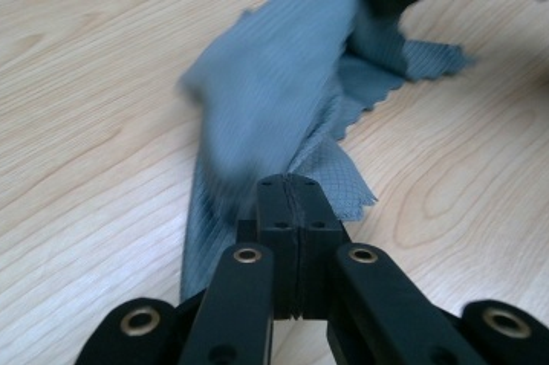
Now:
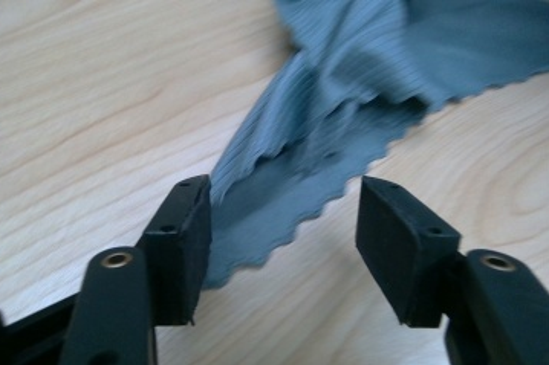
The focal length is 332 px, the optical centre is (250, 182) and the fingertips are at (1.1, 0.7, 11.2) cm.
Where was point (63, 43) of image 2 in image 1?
[24, 89]
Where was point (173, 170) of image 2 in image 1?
[137, 203]
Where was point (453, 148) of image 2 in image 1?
[379, 163]
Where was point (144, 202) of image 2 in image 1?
[113, 235]
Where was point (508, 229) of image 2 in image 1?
[419, 232]
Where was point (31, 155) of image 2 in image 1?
[5, 200]
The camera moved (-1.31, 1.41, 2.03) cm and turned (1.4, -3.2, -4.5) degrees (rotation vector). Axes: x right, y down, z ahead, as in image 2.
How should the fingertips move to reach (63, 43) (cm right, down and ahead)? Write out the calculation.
In image 1: (24, 89)
Lens distortion: small
Corrected for the turn = (24, 89) rotated by (-1.4, 3.2, 4.5) degrees = (59, 85)
Shift in y = 85 - 43 = 42 px
Pixels from centre = 85 - 182 = -97 px
Depth = (focal length * move down - pixels from centre * move ahead) / shift = (332 * 1.41 - (-97) * 2.03) / 42 = (468.12 - (-196.91)) / 42 = 665.03 / 42 = 15.8 cm
Right of the camera = (x - centre x) * depth / focal length = (63 - 250) * 15.8 / 332 = -8.9 cm
Down from the camera = (y - centre y) * depth / focal length = (43 - 182) * 15.8 / 332 = -6.6 cm
From the fingertips = (right, down, depth) - fingertips = (-8.9, -6.6, 15.8) - (1.1, 0.7, 11.2) = (-10.0, -7.3, 4.6) cm
Between the fingers? no
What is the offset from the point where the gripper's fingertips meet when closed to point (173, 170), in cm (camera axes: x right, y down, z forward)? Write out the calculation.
In image 1: (137, 203)
Lens distortion: small
Corrected for the turn = (137, 203) rotated by (-1.4, 3.2, 4.5) degrees = (156, 203)
Shift in y = 203 - 170 = 33 px
Pixels from centre = 203 - 182 = 21 px
Depth = (focal length * move down - pixels from centre * move ahead) / shift = (332 * 1.41 - 21 * 2.03) / 33 = (468.12 - 42.63) / 33 = 425.49 / 33 = 12.9 cm
Right of the camera = (x - centre x) * depth / focal length = (173 - 250) * 12.9 / 332 = -3.0 cm
Down from the camera = (y - centre y) * depth / focal length = (170 - 182) * 12.9 / 332 = -0.5 cm
From the fingertips = (right, down, depth) - fingertips = (-3.0, -0.5, 12.9) - (1.1, 0.7, 11.2) = (-4.1, -1.2, 1.7) cm
Between the fingers? no
